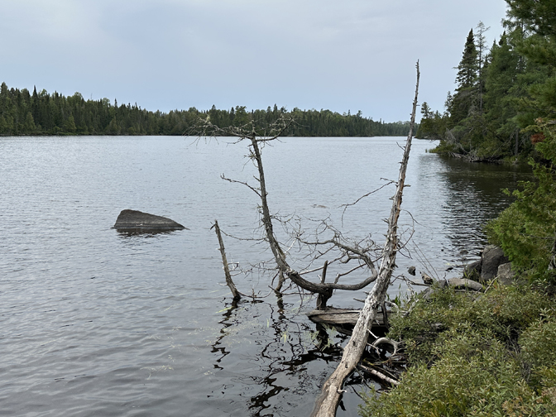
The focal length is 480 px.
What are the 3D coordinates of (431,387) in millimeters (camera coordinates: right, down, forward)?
(2271, 2660, 7458)

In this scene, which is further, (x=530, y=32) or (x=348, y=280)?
(x=348, y=280)

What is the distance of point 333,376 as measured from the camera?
32.2 ft

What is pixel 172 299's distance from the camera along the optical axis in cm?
1578

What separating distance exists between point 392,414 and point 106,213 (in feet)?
89.3

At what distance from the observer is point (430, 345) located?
418 inches

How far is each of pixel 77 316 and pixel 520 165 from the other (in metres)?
61.8

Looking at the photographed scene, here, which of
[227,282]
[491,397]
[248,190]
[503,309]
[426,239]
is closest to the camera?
[491,397]

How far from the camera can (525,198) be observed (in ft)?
41.6

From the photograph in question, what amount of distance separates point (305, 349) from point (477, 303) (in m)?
4.26

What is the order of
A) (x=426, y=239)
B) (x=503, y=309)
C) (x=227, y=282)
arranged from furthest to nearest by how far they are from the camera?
(x=426, y=239) → (x=227, y=282) → (x=503, y=309)

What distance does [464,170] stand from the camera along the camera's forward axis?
61970mm

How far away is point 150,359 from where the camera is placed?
1160 centimetres

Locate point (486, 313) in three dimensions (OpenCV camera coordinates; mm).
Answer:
(4278, 2142, 10316)

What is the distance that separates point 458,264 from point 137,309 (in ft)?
41.8

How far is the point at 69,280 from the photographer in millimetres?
17323

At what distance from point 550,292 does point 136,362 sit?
9.55 m

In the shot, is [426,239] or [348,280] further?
[426,239]

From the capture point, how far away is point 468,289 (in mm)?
14433

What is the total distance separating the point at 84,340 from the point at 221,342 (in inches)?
141

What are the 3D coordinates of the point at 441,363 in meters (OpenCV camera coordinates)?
(2.66, 2.53, 8.20)

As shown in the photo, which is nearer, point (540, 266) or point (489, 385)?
point (489, 385)

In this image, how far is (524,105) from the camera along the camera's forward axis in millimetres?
12989
